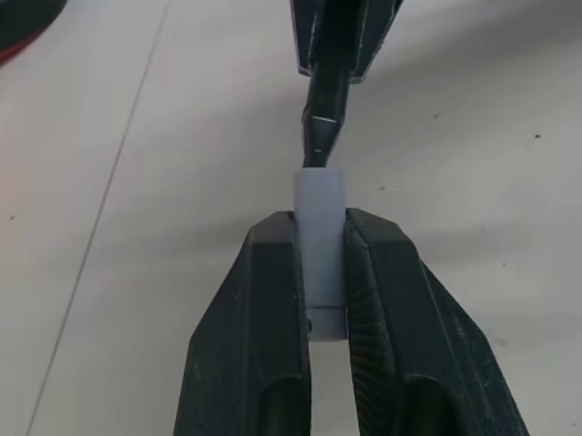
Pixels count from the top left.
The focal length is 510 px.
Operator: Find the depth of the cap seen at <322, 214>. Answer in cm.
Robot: 9.3 cm
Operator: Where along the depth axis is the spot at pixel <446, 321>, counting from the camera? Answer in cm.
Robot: 6.8 cm
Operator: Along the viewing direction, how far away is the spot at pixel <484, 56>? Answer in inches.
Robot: 9.4 in
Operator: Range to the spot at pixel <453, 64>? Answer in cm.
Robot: 24.2 cm
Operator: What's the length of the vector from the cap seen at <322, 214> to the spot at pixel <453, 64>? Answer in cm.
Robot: 18.2 cm
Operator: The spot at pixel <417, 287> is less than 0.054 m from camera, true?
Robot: no
